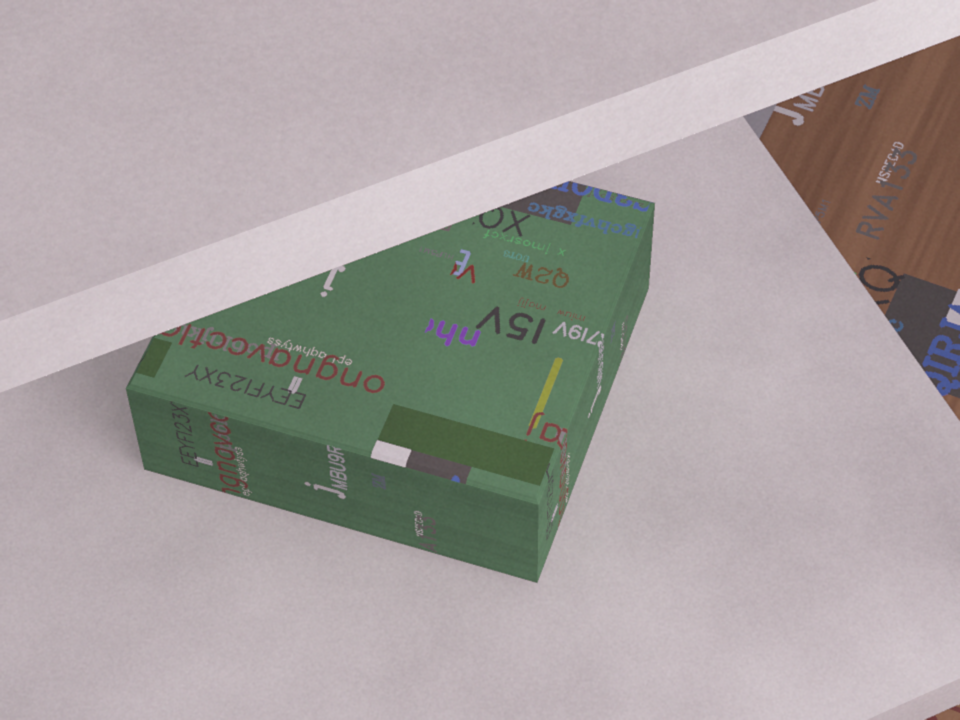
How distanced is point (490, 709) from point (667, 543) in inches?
1.92

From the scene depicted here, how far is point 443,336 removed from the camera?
17.93 inches

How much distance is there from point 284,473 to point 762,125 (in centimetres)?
37.9

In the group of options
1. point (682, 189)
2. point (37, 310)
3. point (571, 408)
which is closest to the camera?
point (37, 310)

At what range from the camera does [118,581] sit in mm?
459

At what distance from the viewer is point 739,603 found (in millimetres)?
455

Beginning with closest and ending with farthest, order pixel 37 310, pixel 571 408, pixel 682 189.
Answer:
pixel 37 310 < pixel 571 408 < pixel 682 189

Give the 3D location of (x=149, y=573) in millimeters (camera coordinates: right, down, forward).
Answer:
(-63, 40, 460)

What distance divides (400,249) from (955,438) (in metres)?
0.115

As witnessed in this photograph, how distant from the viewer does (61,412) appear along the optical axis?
1.581 ft

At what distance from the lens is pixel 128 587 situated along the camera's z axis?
1.504 feet

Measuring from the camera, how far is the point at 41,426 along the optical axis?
18.90 inches

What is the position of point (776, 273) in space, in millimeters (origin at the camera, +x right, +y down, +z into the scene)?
(61, -18, 500)

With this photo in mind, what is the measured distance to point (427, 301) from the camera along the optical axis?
0.460 metres

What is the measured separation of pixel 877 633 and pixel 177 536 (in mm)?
133

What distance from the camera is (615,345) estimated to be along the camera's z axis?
0.473m

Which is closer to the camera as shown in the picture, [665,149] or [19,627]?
[19,627]

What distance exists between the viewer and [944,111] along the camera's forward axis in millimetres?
801

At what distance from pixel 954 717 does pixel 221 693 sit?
0.291 metres

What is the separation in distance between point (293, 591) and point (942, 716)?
27.5 cm

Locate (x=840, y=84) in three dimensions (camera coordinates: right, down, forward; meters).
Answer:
(0.120, -0.092, 0.809)

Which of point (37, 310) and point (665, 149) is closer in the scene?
point (37, 310)
